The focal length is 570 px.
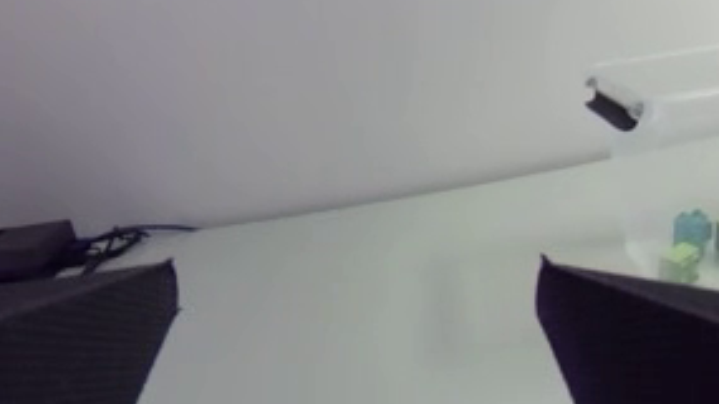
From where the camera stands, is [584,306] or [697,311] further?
[584,306]

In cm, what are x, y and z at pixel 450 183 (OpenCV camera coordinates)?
(12.9, -2.6, 80.4)

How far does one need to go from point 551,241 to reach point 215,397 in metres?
0.364

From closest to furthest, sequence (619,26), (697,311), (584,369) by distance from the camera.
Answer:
(697,311), (584,369), (619,26)

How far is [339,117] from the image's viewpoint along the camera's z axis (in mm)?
776

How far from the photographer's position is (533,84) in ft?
2.462

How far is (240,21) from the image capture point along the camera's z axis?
732 millimetres

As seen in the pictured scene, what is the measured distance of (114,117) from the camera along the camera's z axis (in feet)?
2.584

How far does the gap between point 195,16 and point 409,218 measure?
397 mm

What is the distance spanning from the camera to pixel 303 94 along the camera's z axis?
766 mm

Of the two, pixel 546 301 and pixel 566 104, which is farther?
pixel 566 104

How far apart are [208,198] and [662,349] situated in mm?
805

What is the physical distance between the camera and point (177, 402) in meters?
0.431

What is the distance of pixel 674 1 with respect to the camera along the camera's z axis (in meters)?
0.698

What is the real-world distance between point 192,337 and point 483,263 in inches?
11.61

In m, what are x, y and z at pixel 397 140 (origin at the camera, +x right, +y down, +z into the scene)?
(0.052, -0.085, 0.785)

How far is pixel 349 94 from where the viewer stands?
2.507ft

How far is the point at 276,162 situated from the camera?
803mm

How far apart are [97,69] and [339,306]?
0.515m

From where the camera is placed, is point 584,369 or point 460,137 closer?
point 584,369

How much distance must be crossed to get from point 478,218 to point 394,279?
15.7 cm

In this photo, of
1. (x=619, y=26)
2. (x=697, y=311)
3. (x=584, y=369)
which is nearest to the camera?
(x=697, y=311)

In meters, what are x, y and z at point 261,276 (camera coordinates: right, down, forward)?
(-0.111, 0.086, 0.641)
